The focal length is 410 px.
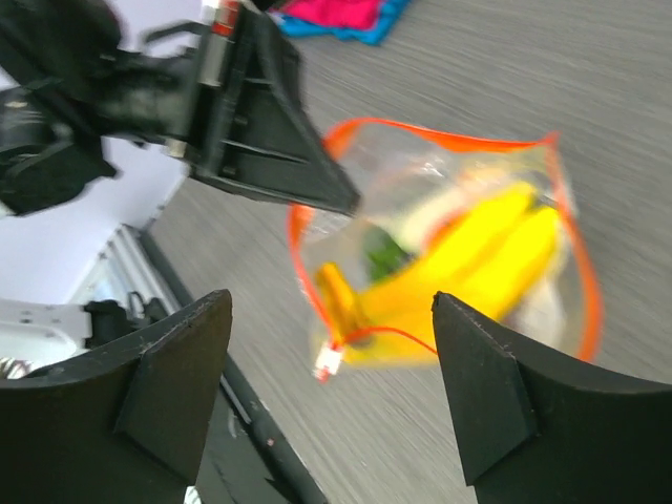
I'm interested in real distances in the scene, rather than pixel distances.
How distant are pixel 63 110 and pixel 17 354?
0.314 metres

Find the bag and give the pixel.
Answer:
(441, 253)

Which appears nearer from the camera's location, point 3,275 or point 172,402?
point 172,402

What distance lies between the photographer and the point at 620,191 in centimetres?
36.7

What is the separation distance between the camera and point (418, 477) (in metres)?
0.388

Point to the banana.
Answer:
(473, 264)

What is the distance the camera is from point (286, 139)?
0.232 metres

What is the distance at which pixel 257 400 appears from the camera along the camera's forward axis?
516 mm

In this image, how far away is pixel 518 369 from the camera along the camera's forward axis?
3.13 inches

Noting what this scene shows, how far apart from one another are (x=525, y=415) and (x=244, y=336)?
507 mm

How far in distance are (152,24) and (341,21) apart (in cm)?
29.0

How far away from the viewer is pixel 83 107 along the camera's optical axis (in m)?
0.262

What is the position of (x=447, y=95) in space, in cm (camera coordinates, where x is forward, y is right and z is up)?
(49.2, 13.2, 18.8)

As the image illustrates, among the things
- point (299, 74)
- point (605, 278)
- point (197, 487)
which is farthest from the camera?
point (197, 487)

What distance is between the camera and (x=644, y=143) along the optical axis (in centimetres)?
36.8

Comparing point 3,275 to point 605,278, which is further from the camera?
point 3,275

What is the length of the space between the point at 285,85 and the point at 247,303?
379mm

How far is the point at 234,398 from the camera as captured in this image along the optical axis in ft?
1.760

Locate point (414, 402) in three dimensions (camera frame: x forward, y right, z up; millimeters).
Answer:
(409, 76, -151)
